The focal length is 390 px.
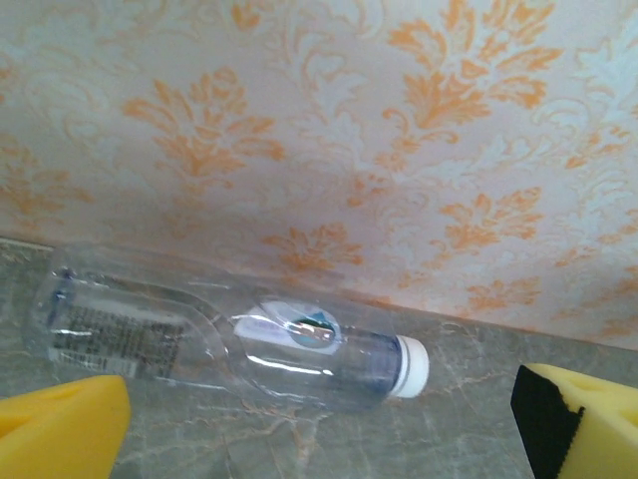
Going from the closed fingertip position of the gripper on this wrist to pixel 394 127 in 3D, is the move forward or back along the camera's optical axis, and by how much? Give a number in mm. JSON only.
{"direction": "forward", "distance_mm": 53}

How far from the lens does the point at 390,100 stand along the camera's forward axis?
0.447ft

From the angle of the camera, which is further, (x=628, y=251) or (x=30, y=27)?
(x=628, y=251)

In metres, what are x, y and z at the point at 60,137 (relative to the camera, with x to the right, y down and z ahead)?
(-0.097, -0.040, 0.149)

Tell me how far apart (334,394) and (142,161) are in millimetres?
157

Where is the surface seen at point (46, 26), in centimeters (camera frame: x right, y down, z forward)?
(-7.9, -6.3, 11.4)

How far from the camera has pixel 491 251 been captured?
0.220 metres

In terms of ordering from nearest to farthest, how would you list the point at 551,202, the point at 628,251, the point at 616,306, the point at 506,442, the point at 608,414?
the point at 608,414 < the point at 551,202 < the point at 628,251 < the point at 506,442 < the point at 616,306

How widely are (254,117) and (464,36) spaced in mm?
73

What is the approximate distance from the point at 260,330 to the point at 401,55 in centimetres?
15.1

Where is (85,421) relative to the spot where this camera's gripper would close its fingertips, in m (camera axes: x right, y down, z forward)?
(-0.048, 0.003, -0.014)

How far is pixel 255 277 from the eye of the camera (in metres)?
0.235

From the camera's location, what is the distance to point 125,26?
11.4 centimetres

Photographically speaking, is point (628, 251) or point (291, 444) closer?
point (291, 444)

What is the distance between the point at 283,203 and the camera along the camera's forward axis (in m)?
0.184

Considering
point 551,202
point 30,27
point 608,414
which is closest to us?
point 608,414

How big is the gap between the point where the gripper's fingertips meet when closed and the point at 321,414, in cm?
13.4

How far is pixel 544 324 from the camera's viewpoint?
310 millimetres

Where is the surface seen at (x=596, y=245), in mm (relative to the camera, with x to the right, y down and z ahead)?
(157, 3, 215)

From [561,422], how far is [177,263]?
192 millimetres

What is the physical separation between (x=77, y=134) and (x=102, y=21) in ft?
0.167

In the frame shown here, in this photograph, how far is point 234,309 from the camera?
0.220 m

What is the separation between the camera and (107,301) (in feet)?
0.508

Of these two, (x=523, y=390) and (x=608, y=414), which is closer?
(x=608, y=414)

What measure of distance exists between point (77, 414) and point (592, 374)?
38.0cm

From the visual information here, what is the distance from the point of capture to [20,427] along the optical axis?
0.225 ft

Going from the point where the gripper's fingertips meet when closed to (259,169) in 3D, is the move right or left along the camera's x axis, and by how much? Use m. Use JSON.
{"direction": "left", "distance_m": 0.024}
